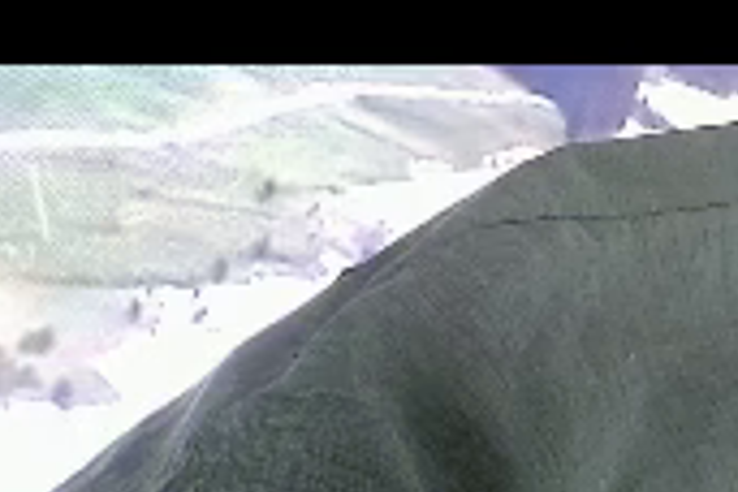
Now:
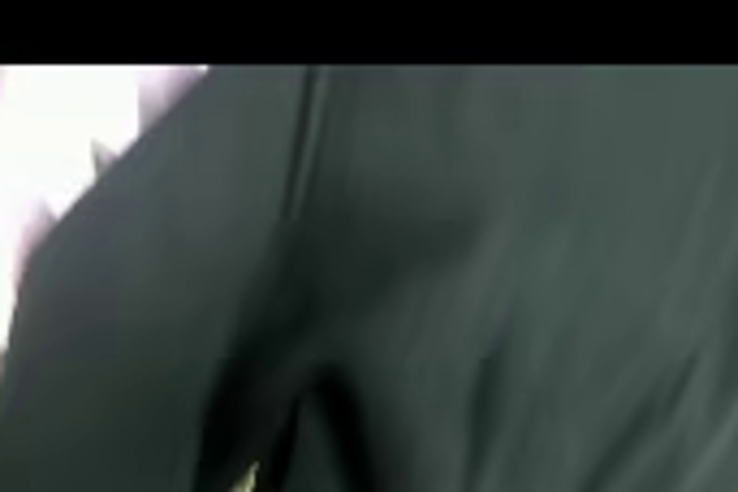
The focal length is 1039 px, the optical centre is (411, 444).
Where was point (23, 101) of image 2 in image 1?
out of view
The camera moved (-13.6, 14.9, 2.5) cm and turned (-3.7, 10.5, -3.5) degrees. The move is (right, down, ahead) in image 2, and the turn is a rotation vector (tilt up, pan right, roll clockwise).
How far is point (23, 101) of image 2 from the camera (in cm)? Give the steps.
Match in image 1: out of view, so can't triangulate
Depth ≈ 24.8 cm
